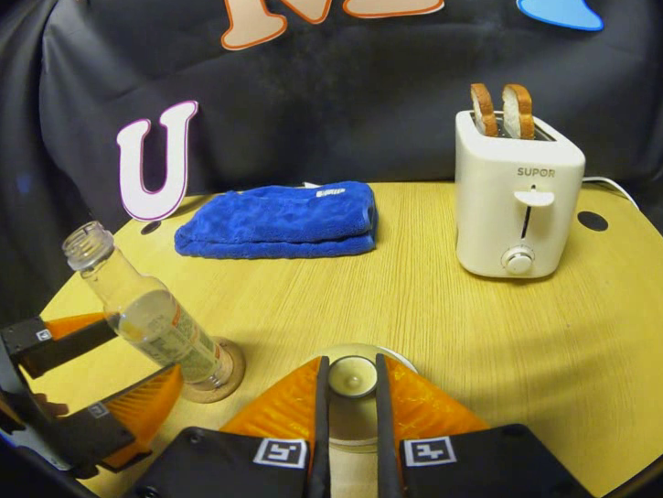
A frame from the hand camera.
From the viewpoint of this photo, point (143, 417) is 102mm away.
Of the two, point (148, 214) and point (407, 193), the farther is point (148, 214).
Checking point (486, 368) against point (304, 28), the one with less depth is point (486, 368).
